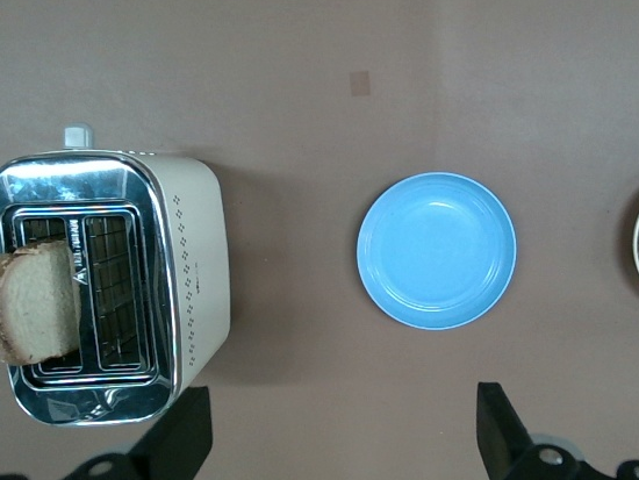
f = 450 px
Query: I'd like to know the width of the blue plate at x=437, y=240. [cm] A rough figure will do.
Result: 20cm
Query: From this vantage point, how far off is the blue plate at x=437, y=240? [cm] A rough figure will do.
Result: 57cm
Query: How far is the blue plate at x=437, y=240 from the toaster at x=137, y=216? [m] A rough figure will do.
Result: 0.34m
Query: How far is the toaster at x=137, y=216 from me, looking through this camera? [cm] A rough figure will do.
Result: 39cm
